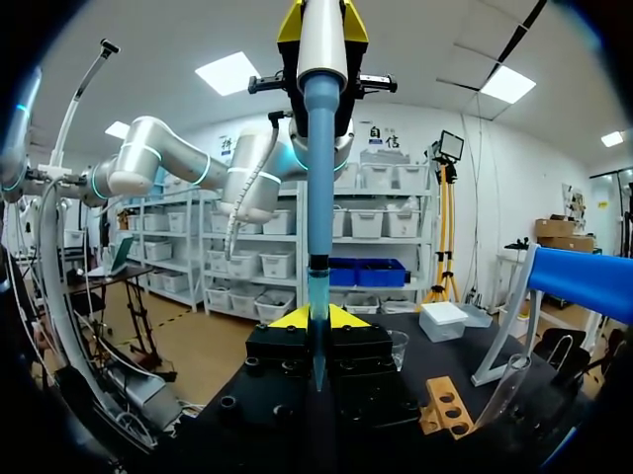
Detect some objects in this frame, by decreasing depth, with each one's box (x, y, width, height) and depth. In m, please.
- white plastic bin: [144, 242, 28, 19]; 2.212 m
- white plastic bin: [143, 214, 26, 17]; 2.181 m
- white plastic bin: [345, 292, 35, 22]; 2.043 m
- white plastic bin: [207, 250, 20, 24]; 2.038 m
- white plastic bin: [254, 289, 41, 35]; 1.928 m
- white plastic bin: [263, 209, 32, 26]; 1.924 m
- white plastic bin: [260, 251, 35, 27]; 1.921 m
- white plastic bin: [229, 285, 36, 34]; 1.900 m
- white plastic bin: [227, 251, 34, 28]; 1.842 m
- white plastic bin: [334, 163, 24, 26]; 1.775 m
- white plastic bin: [361, 164, 32, 26]; 1.769 m
- blue plastic bin: [329, 258, 28, 28]; 1.763 m
- white plastic bin: [332, 207, 15, 30]; 1.730 m
- white plastic bin: [395, 164, 31, 28]; 1.697 m
- blue plastic bin: [357, 259, 49, 28]; 1.692 m
- white plastic bin: [349, 209, 36, 29]; 1.677 m
- white plastic bin: [388, 209, 32, 29]; 1.650 m

